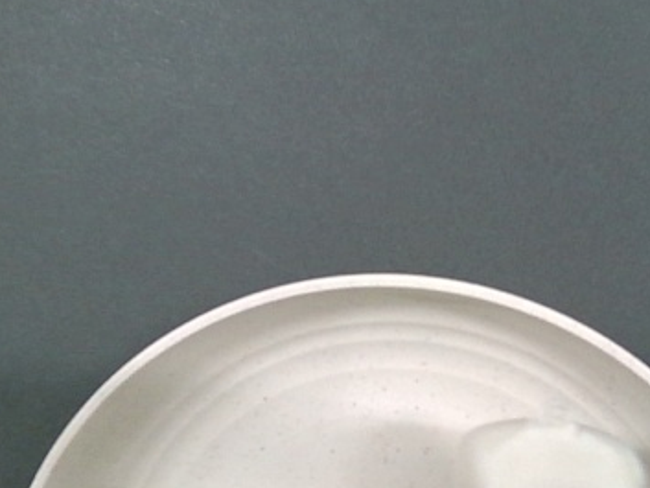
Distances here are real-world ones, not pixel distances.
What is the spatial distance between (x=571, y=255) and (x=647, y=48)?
0.188 feet

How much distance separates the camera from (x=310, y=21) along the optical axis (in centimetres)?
19.8

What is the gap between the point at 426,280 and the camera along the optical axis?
0.552 ft

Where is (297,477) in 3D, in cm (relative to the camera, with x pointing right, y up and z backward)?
(-0.7, -6.5, -19.7)

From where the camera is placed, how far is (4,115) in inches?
8.51

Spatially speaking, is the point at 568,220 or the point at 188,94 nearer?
the point at 568,220

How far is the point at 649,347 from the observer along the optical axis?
0.591 feet

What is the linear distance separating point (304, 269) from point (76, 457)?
2.99 inches

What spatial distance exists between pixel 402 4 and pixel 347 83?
25mm

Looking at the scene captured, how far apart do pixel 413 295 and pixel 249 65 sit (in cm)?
7.9

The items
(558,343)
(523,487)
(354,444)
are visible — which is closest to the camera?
(523,487)

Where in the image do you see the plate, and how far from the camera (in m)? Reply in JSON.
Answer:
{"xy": [299, 398], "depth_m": 0.194}

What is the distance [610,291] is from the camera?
182 millimetres

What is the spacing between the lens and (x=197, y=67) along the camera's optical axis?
0.671 feet

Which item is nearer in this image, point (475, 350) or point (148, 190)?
point (475, 350)

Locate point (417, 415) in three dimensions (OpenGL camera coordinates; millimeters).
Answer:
(25, -46, -190)

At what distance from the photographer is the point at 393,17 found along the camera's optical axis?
0.634 ft

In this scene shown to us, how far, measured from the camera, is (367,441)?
0.193 m
